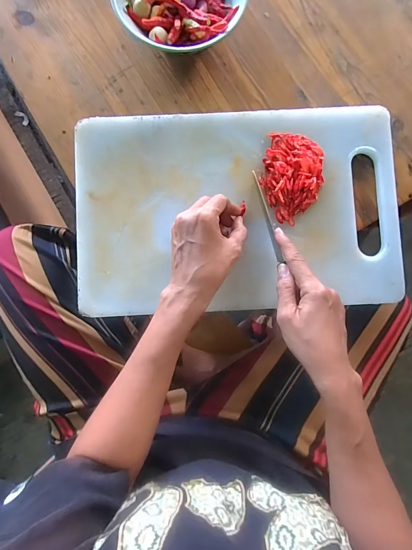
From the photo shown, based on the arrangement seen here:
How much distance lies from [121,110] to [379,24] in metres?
0.356

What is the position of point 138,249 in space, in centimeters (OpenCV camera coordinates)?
(-8.3, -3.2, 39.0)

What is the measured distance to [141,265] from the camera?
0.392 m

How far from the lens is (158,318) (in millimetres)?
331

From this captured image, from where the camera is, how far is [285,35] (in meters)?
0.409

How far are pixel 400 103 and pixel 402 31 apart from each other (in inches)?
3.87

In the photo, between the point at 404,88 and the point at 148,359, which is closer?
the point at 148,359

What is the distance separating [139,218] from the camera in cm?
38.9

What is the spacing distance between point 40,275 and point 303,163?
14.60 inches

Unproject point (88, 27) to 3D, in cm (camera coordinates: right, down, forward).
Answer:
(-15.3, -32.3, 40.4)

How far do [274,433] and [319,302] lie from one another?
222 millimetres

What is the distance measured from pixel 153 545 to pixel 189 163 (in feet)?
1.195

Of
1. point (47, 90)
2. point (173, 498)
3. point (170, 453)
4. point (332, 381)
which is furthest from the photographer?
point (47, 90)

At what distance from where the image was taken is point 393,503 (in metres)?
0.305

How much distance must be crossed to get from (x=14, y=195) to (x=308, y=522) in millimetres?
792

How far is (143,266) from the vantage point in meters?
0.393

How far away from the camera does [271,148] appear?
39.2 centimetres

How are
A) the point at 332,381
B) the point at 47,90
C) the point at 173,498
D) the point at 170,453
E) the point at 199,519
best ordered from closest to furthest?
the point at 199,519 < the point at 173,498 < the point at 332,381 < the point at 170,453 < the point at 47,90

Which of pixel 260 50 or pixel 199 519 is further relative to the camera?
pixel 260 50

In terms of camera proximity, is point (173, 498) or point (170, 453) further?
point (170, 453)

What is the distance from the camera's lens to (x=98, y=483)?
28.3 cm

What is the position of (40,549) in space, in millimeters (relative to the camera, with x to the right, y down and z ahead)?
(-107, 176, 210)

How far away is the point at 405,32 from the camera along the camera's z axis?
411mm
